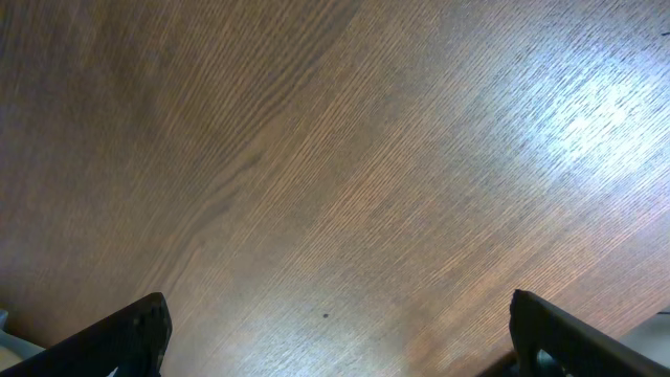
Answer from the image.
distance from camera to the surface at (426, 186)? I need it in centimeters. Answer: ~26.8 centimeters
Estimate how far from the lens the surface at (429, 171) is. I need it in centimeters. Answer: ~26.3 centimeters
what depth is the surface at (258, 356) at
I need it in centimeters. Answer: ~35.4 centimeters
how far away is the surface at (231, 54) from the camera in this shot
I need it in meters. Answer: ~0.233 meters
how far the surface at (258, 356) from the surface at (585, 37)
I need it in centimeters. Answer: ~39.1 centimeters
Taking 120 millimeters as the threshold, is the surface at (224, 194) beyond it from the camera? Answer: Yes
